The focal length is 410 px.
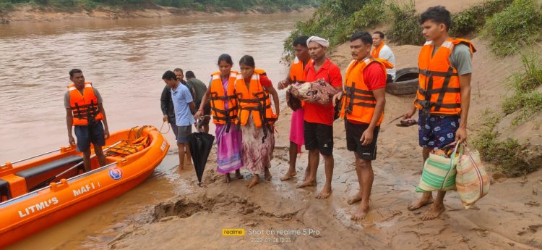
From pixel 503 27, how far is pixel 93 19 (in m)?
35.6

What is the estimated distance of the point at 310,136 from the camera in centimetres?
417

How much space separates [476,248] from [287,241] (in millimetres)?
1414

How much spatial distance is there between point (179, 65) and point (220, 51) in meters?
3.88

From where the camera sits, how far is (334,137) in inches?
259

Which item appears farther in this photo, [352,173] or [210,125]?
[210,125]

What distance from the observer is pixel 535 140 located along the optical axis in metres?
3.94

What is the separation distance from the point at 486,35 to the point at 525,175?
4694mm

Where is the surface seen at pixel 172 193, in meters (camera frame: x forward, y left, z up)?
(5.46, 1.30, -0.90)

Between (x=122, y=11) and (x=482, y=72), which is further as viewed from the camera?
(x=122, y=11)

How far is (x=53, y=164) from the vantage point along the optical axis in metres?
5.33

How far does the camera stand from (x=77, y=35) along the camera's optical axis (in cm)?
2588

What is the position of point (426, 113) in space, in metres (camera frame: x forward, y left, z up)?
(3.30, -1.25, 0.09)

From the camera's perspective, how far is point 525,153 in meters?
3.83

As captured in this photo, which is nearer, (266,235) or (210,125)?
(266,235)

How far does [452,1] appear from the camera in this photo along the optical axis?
34.0ft

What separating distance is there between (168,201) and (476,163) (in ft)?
10.5

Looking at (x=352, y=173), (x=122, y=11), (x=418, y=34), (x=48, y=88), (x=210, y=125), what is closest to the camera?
(x=352, y=173)

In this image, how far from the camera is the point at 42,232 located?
4.53 meters

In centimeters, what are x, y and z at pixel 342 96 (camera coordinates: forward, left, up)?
(370, -64, 26)

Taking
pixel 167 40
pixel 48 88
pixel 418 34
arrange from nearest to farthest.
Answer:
1. pixel 418 34
2. pixel 48 88
3. pixel 167 40

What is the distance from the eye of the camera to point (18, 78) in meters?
13.9

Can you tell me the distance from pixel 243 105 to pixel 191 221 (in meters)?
1.35
